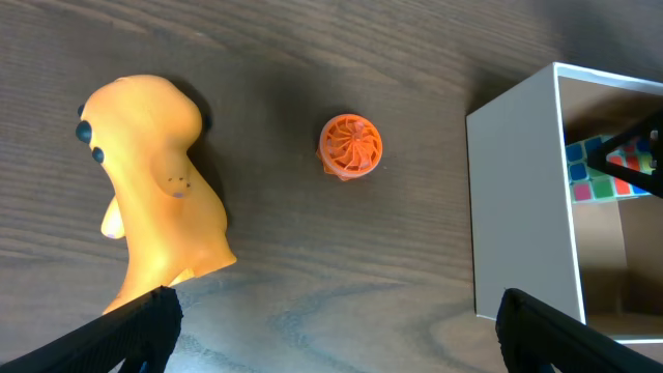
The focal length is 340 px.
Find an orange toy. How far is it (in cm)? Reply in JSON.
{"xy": [350, 141], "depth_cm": 26.6}
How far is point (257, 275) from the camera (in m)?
0.255
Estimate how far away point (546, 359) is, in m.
0.075
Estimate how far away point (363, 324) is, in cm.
26.8
